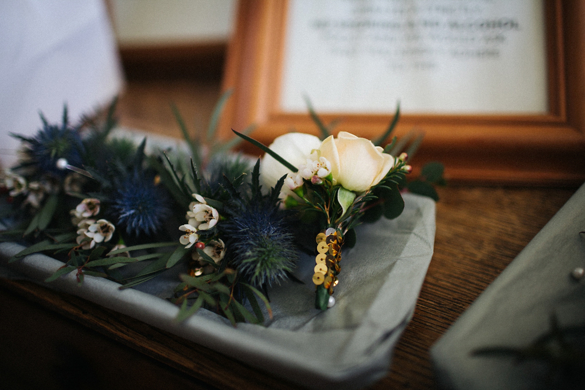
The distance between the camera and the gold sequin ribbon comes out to 0.175 m.
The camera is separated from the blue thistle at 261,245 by 0.173 m.
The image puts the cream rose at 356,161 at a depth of 0.171 m.
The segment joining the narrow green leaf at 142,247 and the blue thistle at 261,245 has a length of 0.064 m.
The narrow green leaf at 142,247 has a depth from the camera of 0.189 m.
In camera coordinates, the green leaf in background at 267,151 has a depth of 0.183 m.
